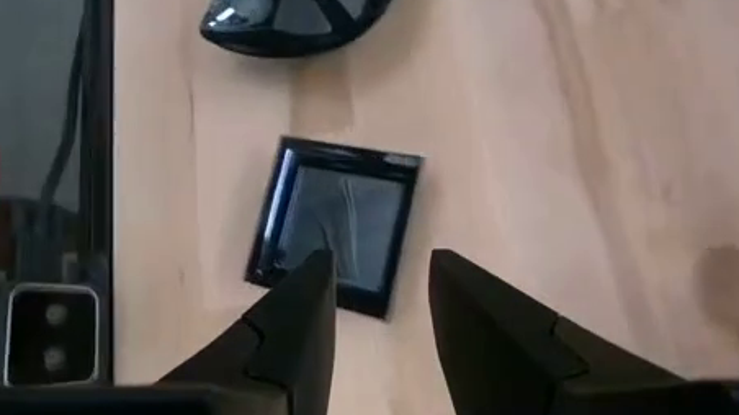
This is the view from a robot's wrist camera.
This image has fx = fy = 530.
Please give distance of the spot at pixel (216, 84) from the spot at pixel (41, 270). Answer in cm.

roughly 11.6 cm

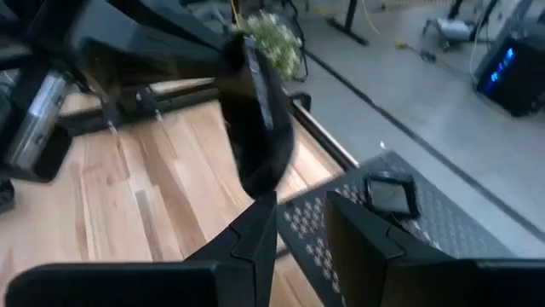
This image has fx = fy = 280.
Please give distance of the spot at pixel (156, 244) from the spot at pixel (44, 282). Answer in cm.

roughly 48.5 cm

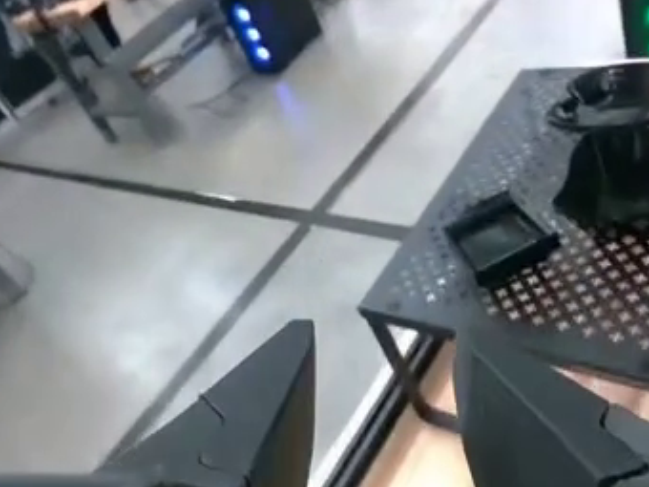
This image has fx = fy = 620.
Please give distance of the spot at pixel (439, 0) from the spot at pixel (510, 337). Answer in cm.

roughly 345.0 cm

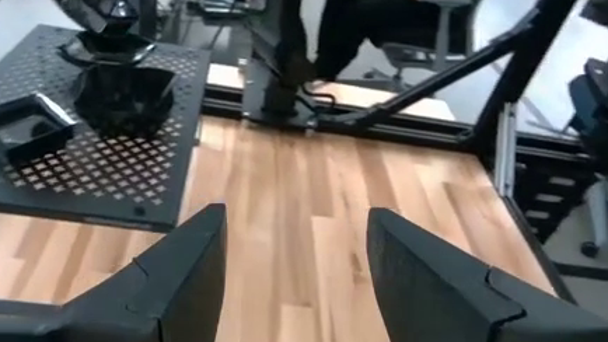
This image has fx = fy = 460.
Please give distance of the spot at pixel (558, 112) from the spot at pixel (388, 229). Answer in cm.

roughly 292.0 cm

